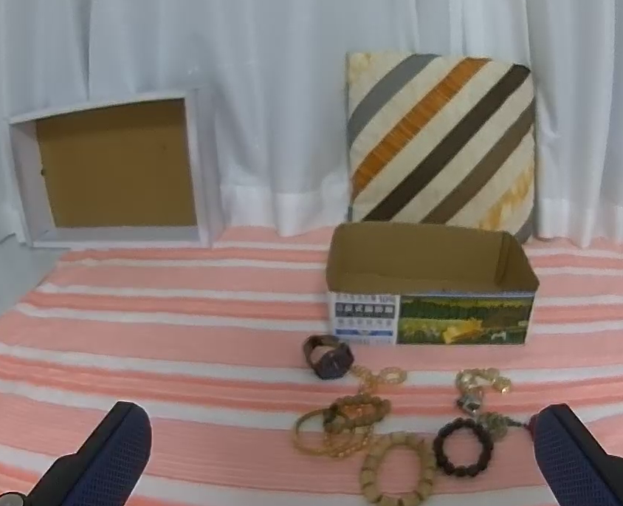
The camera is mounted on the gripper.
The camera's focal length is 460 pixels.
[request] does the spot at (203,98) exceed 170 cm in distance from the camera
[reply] no
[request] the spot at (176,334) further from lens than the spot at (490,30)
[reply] no
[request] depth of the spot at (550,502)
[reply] Roughly 34.0 cm from the viewpoint.
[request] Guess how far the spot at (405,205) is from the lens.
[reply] Maybe 86.0 cm.
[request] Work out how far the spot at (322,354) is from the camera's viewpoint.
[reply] Roughly 54.2 cm from the viewpoint.
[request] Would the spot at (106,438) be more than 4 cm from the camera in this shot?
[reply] yes
